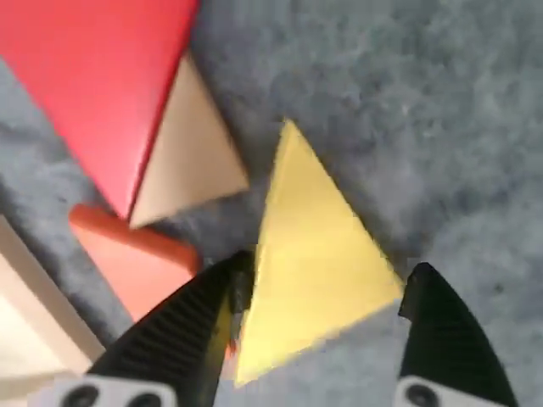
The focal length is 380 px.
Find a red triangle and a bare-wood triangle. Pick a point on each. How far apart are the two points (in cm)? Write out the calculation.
Red triangle: at (94, 75), depth ≈ 8.1 cm
Bare-wood triangle: at (182, 157), depth ≈ 9.2 cm
Offset in the image plane ≈ 2.2 cm
Depth offset = 9.2 − 8.1 = 1.1 cm
Total distance = √(offset in the image plane² + depth offset²) = √(2.2² + 1.1²) = 2.5 cm
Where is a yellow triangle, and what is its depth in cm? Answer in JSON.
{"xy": [314, 255], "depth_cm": 11.0}
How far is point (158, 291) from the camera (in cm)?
11.7
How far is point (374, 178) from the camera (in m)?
0.106
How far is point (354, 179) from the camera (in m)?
0.106
